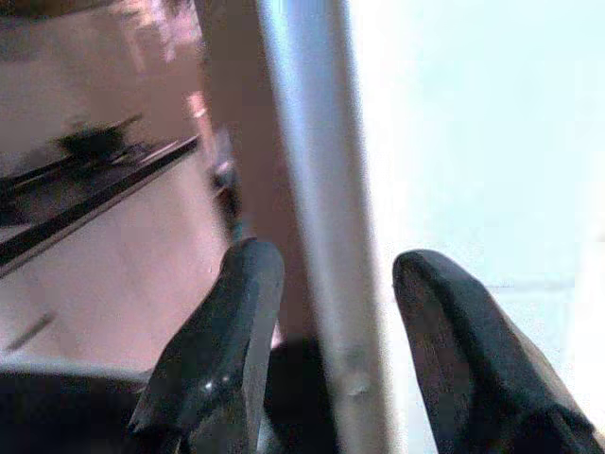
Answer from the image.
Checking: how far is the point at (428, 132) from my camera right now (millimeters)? ~218 millimeters
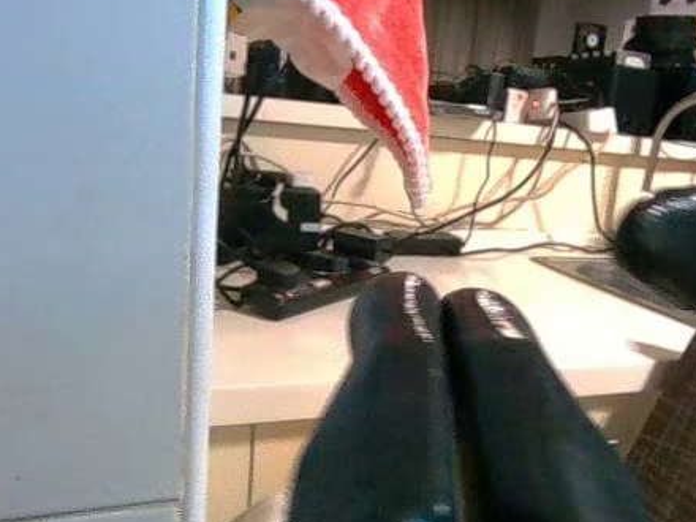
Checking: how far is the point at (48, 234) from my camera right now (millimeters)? ~232 millimeters
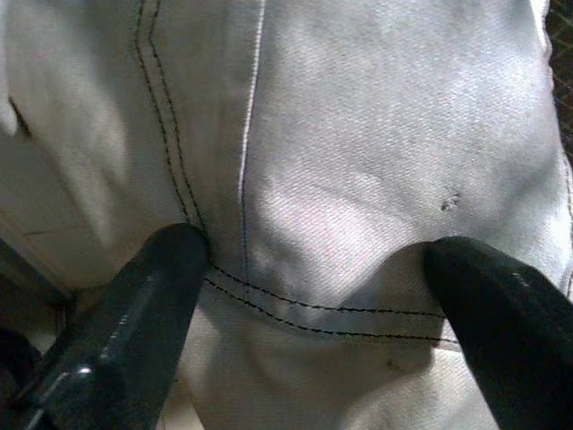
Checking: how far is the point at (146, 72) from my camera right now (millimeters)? ~93 millimeters
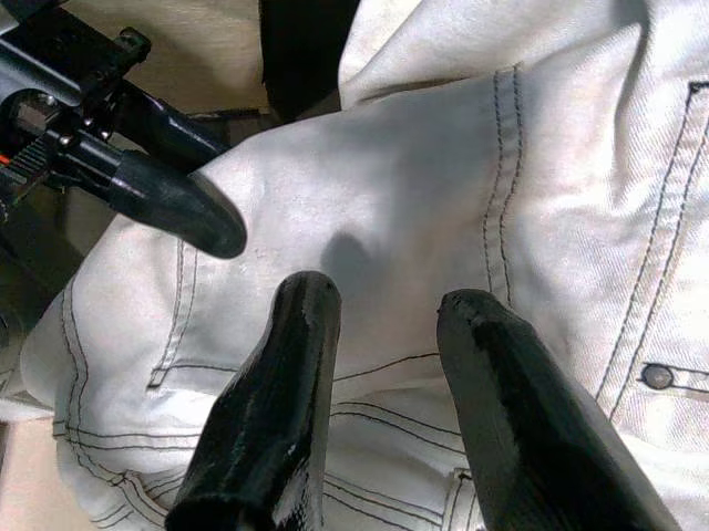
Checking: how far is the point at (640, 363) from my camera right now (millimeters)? ~116 millimeters
